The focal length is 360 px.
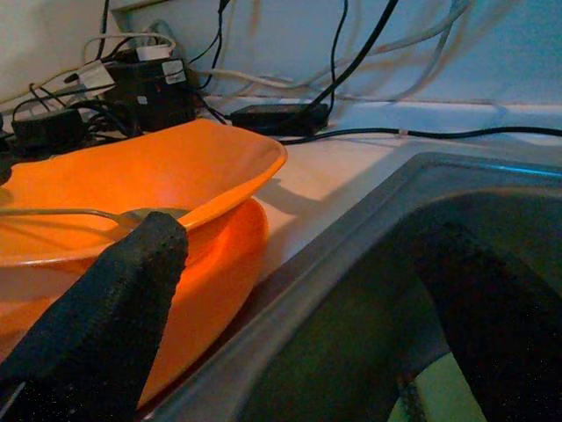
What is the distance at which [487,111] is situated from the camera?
14.34 inches

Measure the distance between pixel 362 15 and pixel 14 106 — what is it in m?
0.588

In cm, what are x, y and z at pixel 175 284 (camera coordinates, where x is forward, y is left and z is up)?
(8.8, 2.7, -2.0)

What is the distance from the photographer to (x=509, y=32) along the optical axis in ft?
1.080

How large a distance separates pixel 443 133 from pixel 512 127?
6.6 cm

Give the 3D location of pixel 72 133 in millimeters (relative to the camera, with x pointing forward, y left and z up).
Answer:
(458, 274, 94)

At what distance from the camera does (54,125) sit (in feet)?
1.433

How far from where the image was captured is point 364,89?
441 mm

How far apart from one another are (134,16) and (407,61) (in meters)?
0.544

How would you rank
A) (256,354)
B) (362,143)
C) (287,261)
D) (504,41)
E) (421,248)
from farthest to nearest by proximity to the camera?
(362,143), (504,41), (287,261), (256,354), (421,248)

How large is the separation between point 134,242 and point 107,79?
58.6 centimetres

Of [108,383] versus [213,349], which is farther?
[213,349]

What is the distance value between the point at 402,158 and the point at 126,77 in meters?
0.451

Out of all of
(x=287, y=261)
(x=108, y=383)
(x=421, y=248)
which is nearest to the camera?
(x=108, y=383)

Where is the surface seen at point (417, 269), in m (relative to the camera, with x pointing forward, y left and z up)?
(0.099, -0.039, -0.018)

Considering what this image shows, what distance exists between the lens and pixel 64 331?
57 mm

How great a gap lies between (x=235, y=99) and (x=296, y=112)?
16.5 cm

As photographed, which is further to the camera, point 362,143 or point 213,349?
point 362,143

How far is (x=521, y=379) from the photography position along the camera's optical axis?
6.5 centimetres

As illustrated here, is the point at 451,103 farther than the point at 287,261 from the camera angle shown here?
Yes

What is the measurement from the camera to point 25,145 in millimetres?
445

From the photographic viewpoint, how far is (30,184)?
244mm

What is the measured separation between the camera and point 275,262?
9.02 inches
